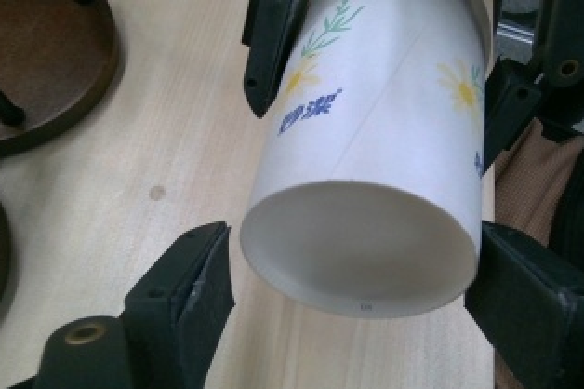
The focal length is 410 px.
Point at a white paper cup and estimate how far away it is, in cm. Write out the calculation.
Position in the image: (361, 233)
Edge pixels: (263, 155), (478, 160)
Apparent size = √((478 - 263)² + (160 - 155)²) = 215 px
Actual size ≈ 4.1 cm
Distance from the camera = focal length × actual size / apparent size = 410 × 4.1 / 215 = 7.8 cm
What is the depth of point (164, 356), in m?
0.068
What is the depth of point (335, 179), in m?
0.063
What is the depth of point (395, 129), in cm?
6.8
